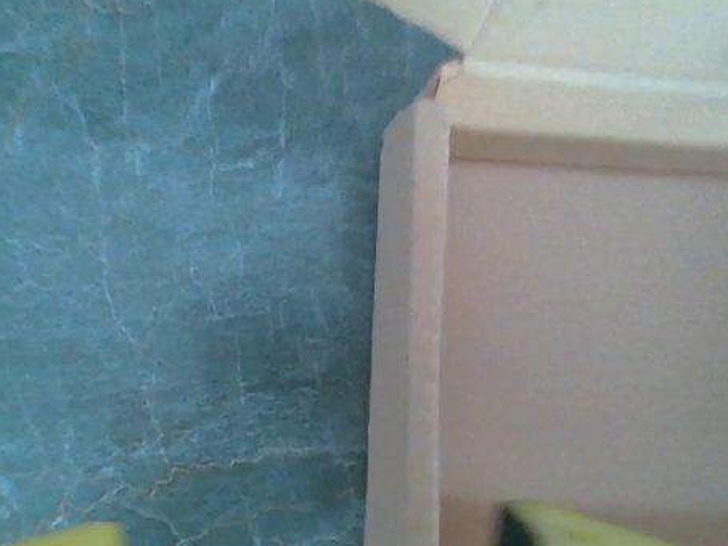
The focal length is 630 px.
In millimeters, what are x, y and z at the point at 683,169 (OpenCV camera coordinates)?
(78, -25, 164)

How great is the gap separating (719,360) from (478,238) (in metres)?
0.07

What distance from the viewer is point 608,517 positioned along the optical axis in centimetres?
15.3

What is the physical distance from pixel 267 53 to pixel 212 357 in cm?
7.2

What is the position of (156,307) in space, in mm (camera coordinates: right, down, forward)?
(-47, 8, 139)

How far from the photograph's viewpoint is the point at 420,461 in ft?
0.35

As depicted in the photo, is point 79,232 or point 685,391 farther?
point 685,391

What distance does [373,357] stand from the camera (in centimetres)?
14.4

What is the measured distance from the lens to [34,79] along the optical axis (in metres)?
0.14

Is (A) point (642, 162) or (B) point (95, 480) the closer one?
(B) point (95, 480)

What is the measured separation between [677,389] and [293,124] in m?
0.11

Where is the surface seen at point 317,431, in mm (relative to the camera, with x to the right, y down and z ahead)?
(-11, 36, 144)

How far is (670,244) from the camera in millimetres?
162

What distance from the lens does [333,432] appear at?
144mm

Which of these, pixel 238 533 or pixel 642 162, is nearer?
pixel 238 533

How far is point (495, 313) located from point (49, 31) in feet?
0.40

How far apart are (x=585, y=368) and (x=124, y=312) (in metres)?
0.11

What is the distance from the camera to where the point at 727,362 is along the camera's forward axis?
0.16 meters

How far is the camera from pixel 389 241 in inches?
5.27

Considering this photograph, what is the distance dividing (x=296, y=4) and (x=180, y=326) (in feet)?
0.26

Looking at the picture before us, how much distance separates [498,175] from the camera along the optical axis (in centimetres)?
15.6
